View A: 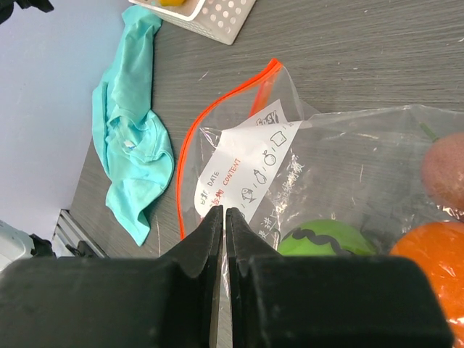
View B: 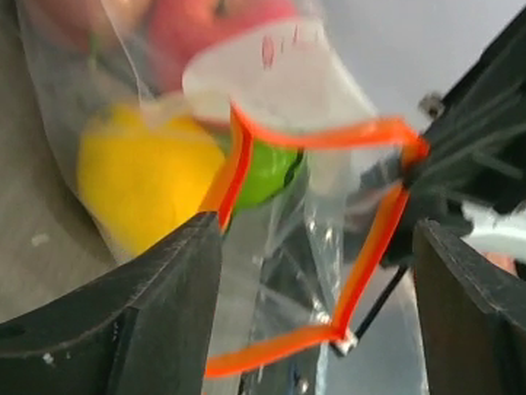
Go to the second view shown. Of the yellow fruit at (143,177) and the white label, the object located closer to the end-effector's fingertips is the white label.
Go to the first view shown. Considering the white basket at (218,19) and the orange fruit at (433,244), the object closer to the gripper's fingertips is the orange fruit.
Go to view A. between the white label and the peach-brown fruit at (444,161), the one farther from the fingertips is the peach-brown fruit.
